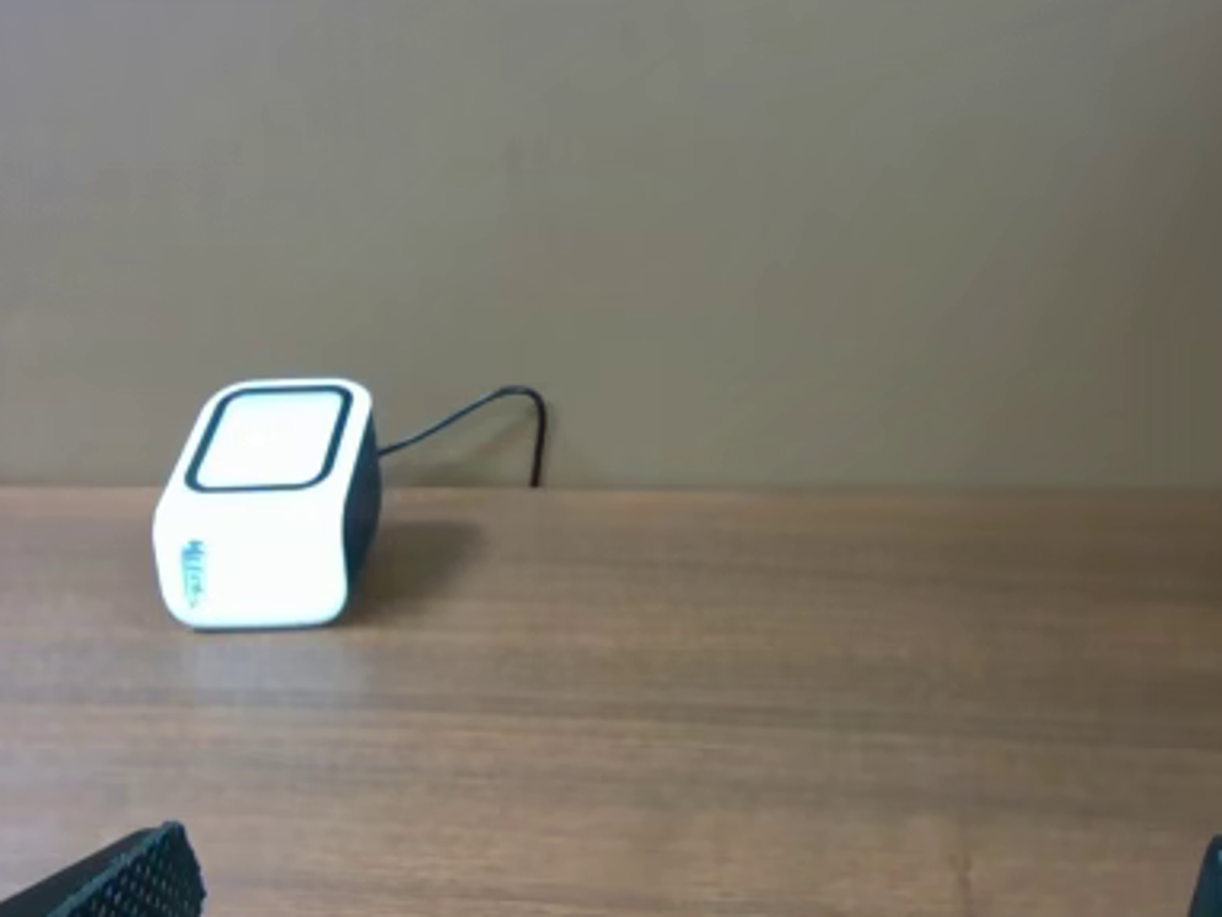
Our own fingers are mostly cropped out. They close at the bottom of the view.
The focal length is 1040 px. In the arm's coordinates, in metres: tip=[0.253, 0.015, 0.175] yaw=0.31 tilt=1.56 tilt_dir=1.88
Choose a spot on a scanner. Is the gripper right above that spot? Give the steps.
Scanner: pixel (272, 507)
Spot straight below the gripper: below the picture
Error right in the picture: about -0.199 m
Error up in the picture: about 0.363 m
Picture right, in the arm's axes = (cos(yaw), sin(yaw)) = (cos(0.31), sin(0.31)) = (0.952, 0.305)
Picture up, in the arm's axes = (-sin(yaw), cos(yaw)) = (-0.305, 0.952)
Move = error right * picture right + error up * picture up = -0.199 * (0.952, 0.305) + 0.363 * (-0.305, 0.952) = (-0.300, 0.285) m
New position = tip + move = (0.253, 0.015) + (-0.300, 0.285) = (-0.047, 0.300) m
Length of the move = sqrt((-0.300)^2 + 0.285^2) = 0.414 m
Lined up (within 0.02 m)? 0.414 >= 0.02, so no
